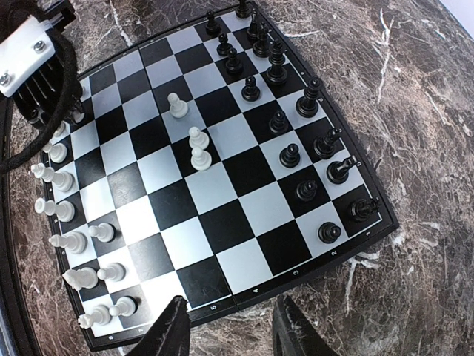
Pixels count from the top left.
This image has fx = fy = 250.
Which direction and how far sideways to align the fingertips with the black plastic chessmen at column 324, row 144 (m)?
right: 0.070 m
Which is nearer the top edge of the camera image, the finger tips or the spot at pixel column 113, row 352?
the finger tips
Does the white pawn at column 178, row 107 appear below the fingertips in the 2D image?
nope
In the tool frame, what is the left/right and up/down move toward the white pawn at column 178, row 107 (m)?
left: 0.043 m; up: 0.053 m
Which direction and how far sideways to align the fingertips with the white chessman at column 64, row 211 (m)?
left: 0.144 m
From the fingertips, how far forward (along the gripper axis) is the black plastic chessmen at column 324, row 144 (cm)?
11.2 cm
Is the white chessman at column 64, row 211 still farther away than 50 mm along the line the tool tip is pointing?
yep
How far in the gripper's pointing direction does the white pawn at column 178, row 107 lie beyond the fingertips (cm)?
14.5 cm
